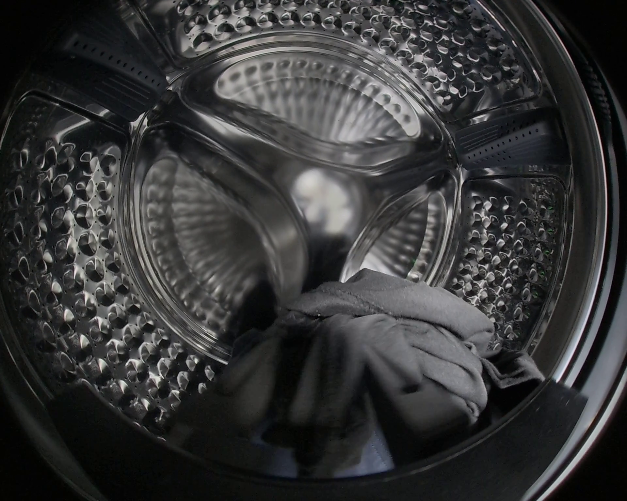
Operator: need distance pixel (210, 155) to pixel (166, 181)
Give it in meters. Format: JSON
Robot: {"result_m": 0.065}
Operator: Where along the depth axis is pixel (203, 140), counting from the camera, in meters? Format: JSON
Robot: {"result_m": 0.141}
Operator: What's the straight distance from pixel (456, 240) over to pixel (433, 176), in meters? Format: JSON
Robot: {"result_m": 0.120}
Operator: Straight-line distance, pixel (203, 140) to pixel (267, 152), in meters? Format: JSON
Robot: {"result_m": 0.074}
Operator: Report the depth value at pixel (166, 181). Give it in meters. Format: JSON
Robot: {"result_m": 0.149}
Operator: Find the depth of pixel (267, 152). Give it in meters. Format: JSON
Robot: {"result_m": 0.152}
Operator: Report the depth value at pixel (402, 213). Give it in meters. Format: JSON
Robot: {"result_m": 0.209}
Operator: Which sits further from the lens, pixel (433, 176) or pixel (456, 240)? Format: JSON
Robot: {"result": "pixel (456, 240)"}
